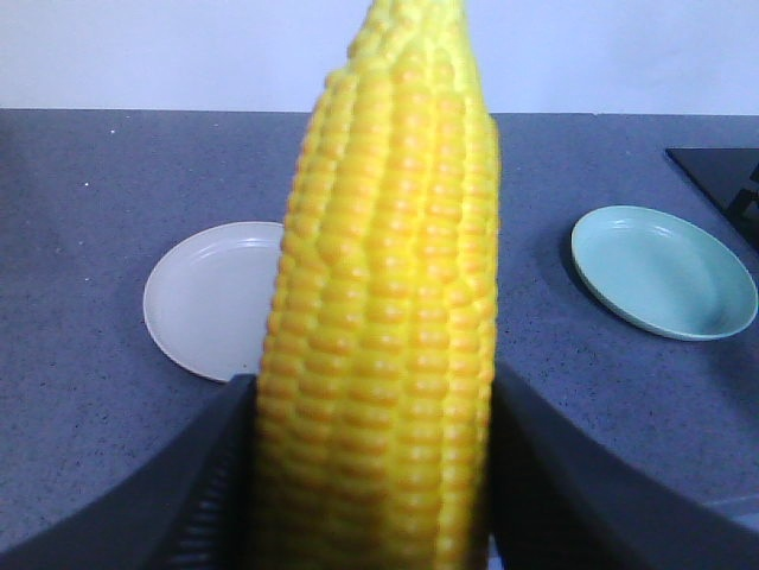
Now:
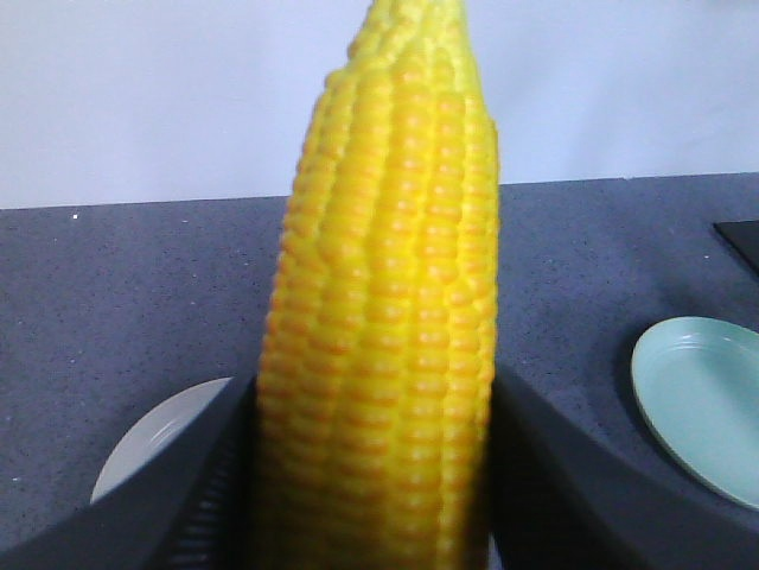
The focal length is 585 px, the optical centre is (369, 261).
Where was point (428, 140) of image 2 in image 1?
moved
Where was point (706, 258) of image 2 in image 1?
[654, 173]
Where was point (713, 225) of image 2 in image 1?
[665, 150]
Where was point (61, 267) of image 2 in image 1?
[116, 151]
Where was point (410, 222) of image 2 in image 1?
moved
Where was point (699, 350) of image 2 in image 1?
[634, 233]
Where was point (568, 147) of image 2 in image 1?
[541, 81]
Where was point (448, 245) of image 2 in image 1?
moved
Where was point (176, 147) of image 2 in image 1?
[210, 62]
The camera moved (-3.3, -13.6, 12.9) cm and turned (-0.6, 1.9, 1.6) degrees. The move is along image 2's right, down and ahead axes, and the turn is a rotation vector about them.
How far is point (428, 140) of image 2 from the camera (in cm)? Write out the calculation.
Same point in image 1: it moved, so can't triangulate
Depth by eye ≈ 9.9 cm
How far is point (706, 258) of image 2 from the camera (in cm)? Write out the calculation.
Same point in image 1: (654, 173)
Lens distortion: small
Corrected for the turn = (654, 173) rotated by (0.6, -1.9, -1.6) degrees = (628, 161)
Disparity in y = 161 - 258 = -97 px
Pixels from centre = 161 - 261 = -100 px
Depth = (focal length × move down - pixels from centre × move ahead) / disparity = (585 × (-13.6) - (-100) × 12.9) / (-97) = (-7956 - (-1290)) / (-97) = -6666 / (-97) = 68.7 cm
